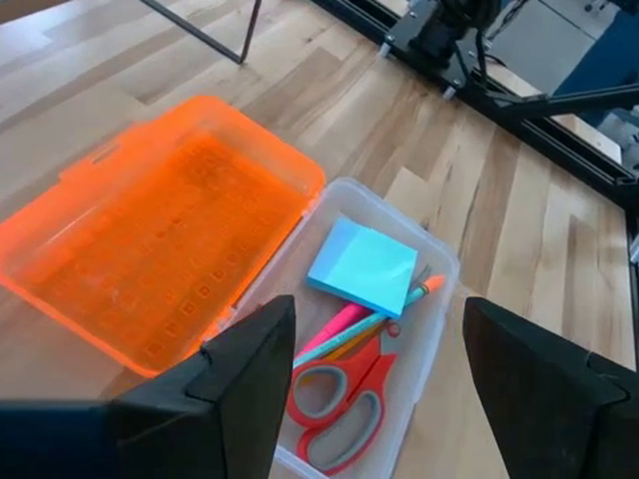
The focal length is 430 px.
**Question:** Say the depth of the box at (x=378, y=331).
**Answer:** 31.9 cm, roughly.

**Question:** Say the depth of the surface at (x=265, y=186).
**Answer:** The camera is 38.4 cm from the surface at (x=265, y=186).

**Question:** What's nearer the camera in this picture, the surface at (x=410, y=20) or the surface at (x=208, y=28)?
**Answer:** The surface at (x=208, y=28).

